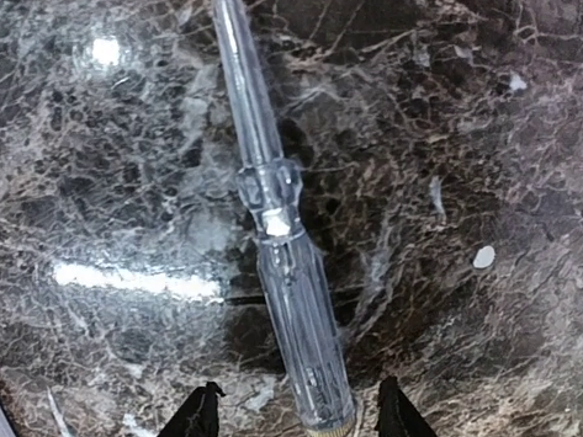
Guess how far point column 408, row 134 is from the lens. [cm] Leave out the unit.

8.6

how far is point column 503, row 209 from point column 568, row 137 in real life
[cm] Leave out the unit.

2.4

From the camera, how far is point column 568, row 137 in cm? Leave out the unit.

8.3

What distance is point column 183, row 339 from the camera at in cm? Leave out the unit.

10.8

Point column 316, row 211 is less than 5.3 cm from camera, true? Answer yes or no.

no

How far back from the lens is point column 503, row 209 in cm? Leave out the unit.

9.0

